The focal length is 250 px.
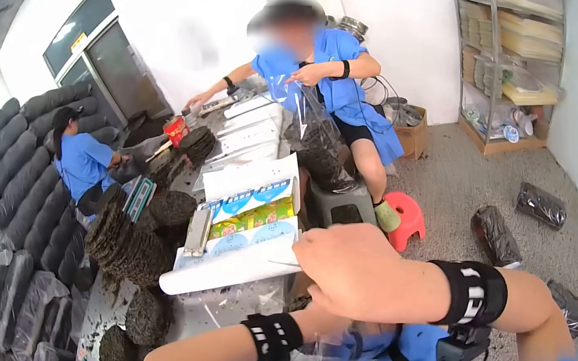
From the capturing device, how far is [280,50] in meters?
1.015

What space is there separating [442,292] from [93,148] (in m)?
1.821

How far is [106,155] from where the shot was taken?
1.328 meters

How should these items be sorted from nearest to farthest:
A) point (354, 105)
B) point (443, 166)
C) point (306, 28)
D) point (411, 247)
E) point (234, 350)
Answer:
point (234, 350), point (306, 28), point (354, 105), point (411, 247), point (443, 166)

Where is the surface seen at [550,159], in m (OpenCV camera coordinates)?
(2.020, -0.287, 1.147)

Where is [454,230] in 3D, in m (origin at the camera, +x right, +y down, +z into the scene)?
(0.997, 0.276, 1.257)

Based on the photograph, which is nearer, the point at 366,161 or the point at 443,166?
the point at 366,161

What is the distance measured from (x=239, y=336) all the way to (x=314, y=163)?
83.3cm

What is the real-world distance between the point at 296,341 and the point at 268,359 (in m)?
0.047

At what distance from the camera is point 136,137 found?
5.805ft

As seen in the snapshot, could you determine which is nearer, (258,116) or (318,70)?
(318,70)

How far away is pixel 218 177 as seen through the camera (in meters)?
1.061

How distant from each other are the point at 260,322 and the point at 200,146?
118.4cm

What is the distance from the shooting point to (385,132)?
1.221 m

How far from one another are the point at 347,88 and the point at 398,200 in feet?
2.305

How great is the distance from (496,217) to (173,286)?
1.510 meters

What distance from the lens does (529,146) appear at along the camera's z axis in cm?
131.7

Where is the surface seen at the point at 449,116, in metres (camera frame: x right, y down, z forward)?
(1.418, -0.636, 1.890)

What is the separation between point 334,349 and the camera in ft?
1.618

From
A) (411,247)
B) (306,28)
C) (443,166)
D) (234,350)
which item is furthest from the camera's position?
(443,166)

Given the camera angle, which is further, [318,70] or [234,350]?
[318,70]

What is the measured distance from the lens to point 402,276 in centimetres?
16.5

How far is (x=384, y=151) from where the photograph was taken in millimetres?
1210
